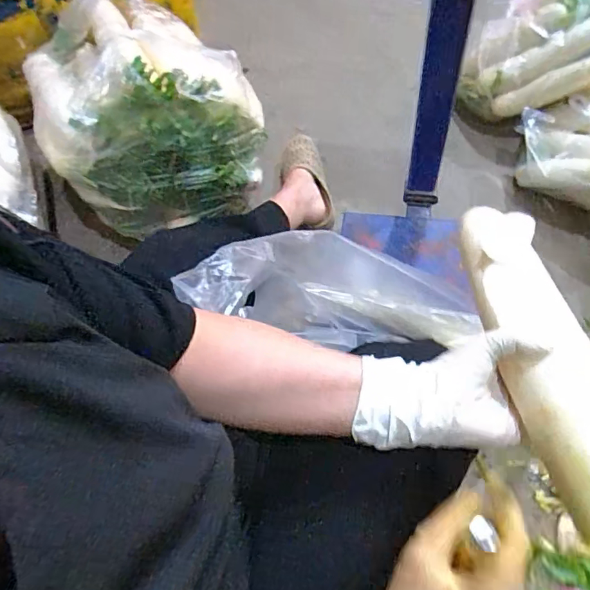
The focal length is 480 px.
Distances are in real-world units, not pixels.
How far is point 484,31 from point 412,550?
1.121 m

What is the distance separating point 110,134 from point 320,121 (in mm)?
659

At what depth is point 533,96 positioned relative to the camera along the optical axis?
0.996m

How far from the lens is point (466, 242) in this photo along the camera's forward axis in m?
0.485

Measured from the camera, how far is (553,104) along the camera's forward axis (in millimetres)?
1000

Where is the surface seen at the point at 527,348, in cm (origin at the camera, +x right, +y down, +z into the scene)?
(17.9, 4.1, 36.1)

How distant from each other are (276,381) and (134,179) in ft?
1.879

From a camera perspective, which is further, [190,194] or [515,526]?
[190,194]

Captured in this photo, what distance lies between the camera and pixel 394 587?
319mm

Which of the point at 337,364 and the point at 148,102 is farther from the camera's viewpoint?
the point at 148,102

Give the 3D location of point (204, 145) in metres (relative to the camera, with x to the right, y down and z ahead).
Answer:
(-0.151, -0.254, 0.822)

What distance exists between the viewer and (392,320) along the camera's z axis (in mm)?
630

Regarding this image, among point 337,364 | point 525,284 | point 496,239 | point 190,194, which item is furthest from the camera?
point 190,194

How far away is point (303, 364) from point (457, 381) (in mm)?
122

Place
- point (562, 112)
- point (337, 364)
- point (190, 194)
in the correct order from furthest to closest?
point (562, 112) > point (190, 194) > point (337, 364)

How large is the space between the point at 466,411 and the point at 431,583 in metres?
0.116

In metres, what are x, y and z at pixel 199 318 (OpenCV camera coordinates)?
(-0.078, 0.019, 0.409)

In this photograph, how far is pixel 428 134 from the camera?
0.874 meters

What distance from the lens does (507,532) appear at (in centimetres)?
31.2

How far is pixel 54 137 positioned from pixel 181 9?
410mm

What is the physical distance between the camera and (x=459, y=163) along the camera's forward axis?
3.539ft

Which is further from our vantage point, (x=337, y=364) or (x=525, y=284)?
(x=525, y=284)

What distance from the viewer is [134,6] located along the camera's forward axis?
2.981 feet
